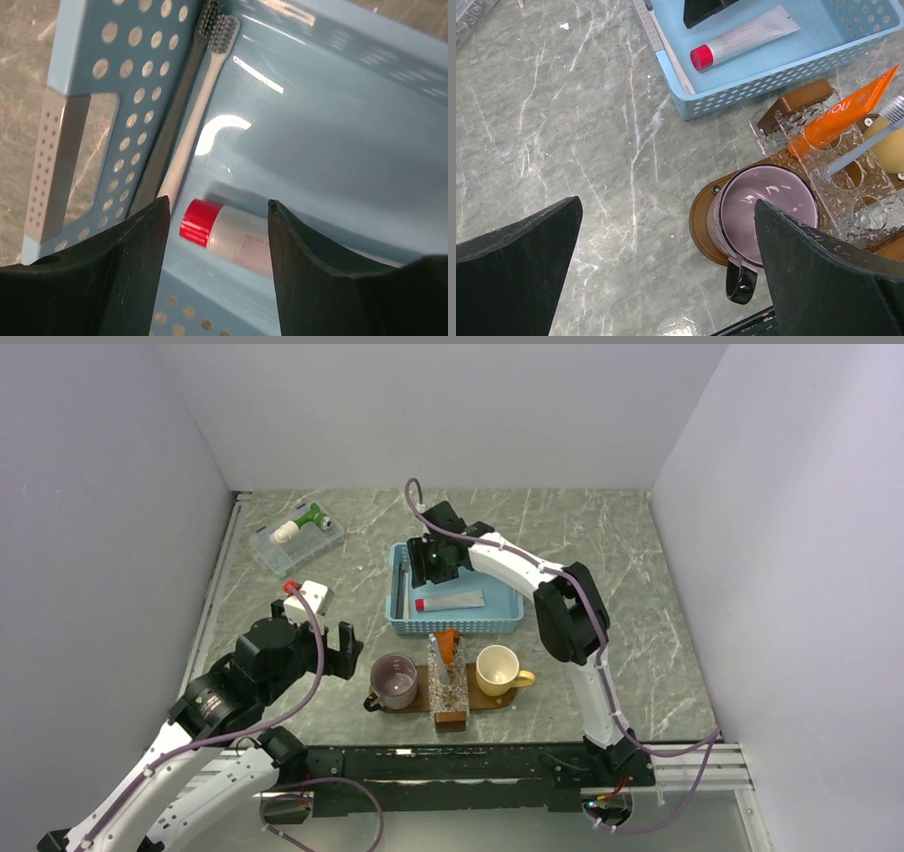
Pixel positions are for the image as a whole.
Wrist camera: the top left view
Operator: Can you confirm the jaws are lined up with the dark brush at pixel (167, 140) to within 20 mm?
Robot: no
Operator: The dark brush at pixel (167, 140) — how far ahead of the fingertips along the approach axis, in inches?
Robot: about 2.2 in
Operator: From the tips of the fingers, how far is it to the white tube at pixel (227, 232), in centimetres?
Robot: about 3.4 cm
